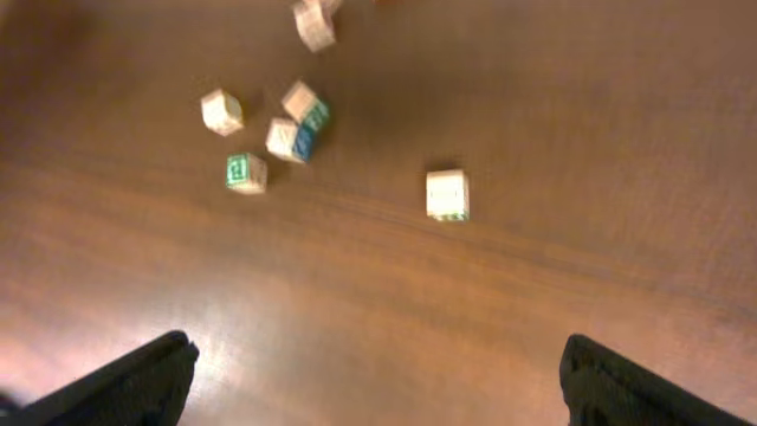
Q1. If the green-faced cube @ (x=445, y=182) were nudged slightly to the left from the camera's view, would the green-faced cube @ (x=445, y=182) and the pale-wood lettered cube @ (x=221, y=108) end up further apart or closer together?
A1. closer together

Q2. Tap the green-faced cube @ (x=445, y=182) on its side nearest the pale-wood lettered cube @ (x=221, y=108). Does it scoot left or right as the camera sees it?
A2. right

